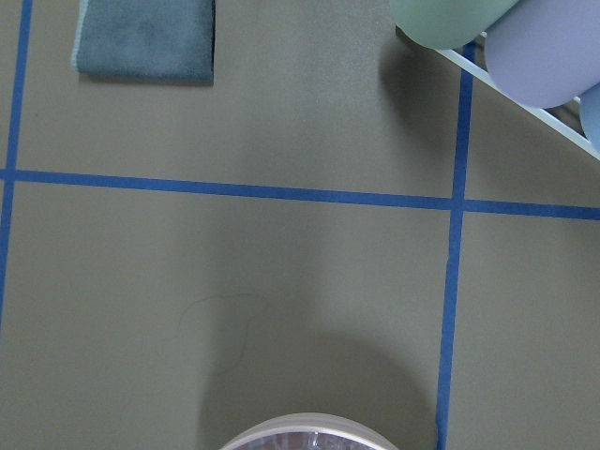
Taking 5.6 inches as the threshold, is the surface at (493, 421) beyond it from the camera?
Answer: Yes.
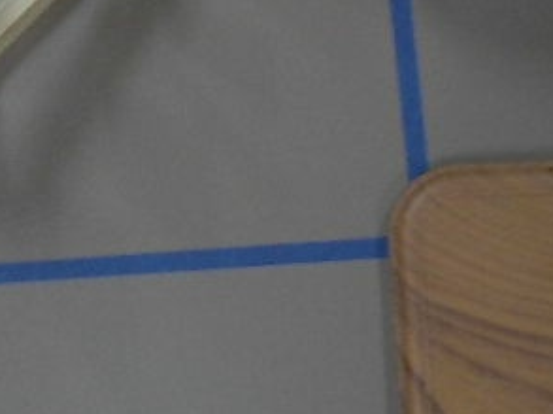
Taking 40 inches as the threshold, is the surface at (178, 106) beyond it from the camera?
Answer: No.
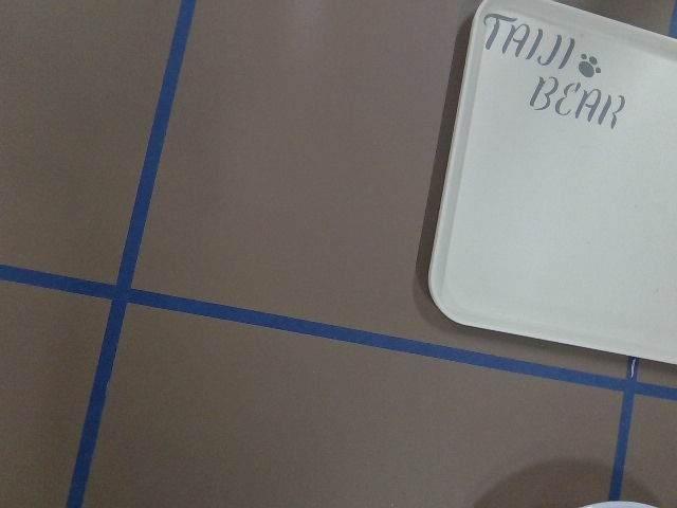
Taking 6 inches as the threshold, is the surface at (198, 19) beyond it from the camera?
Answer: Yes.
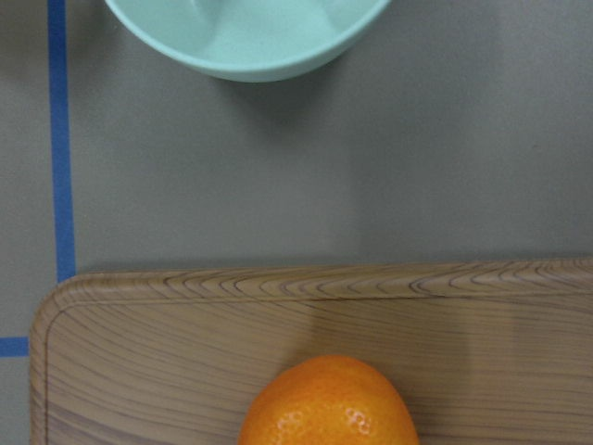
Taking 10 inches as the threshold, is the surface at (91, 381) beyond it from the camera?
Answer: No.
